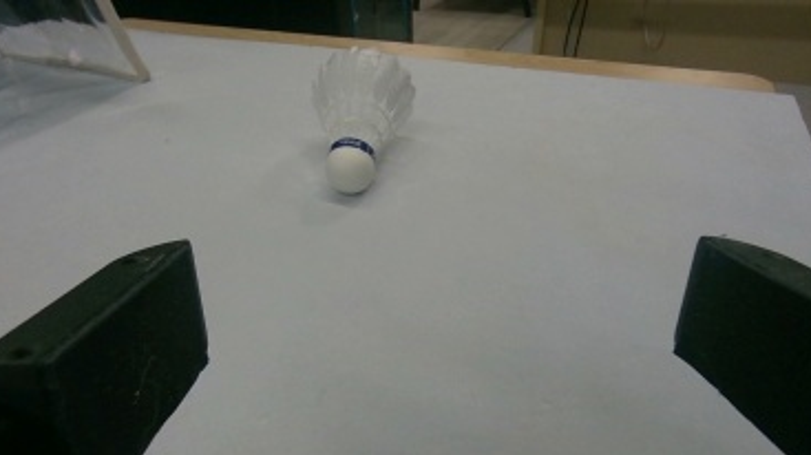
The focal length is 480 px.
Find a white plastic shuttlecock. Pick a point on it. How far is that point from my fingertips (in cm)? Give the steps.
Where the fingertips would meet: at (443, 292), depth ≈ 11.2 cm
White plastic shuttlecock: at (363, 87), depth ≈ 27.5 cm
Forward = object depth − fingertip depth = 27.5 − 11.2 = 16.3 cm
Right of the fingertips ≈ -3.3 cm
Down from the fingertips ≈ -10.8 cm
Distance = √(forward² + right² + down²) = √(16.3² + (-3.3)² + (-10.8)²) = 19.8 cm
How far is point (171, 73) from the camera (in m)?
0.429
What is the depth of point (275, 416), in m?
0.161
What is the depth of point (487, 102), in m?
0.344
